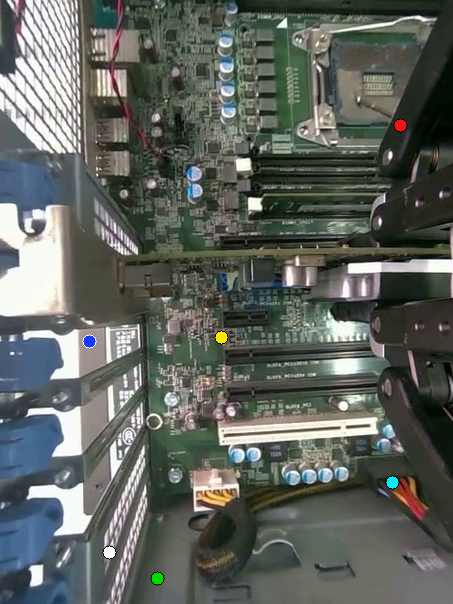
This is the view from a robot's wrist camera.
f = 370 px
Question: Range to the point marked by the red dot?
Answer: 92 mm

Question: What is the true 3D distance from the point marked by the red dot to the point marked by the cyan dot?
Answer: 173 mm

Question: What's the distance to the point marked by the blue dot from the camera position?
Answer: 112 mm

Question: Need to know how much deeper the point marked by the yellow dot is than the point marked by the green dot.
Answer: 61 mm

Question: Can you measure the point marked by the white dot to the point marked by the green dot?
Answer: 45 mm

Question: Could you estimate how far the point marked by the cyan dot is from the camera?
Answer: 190 mm

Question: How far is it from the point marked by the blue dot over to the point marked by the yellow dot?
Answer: 105 mm

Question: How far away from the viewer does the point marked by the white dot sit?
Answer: 117 mm

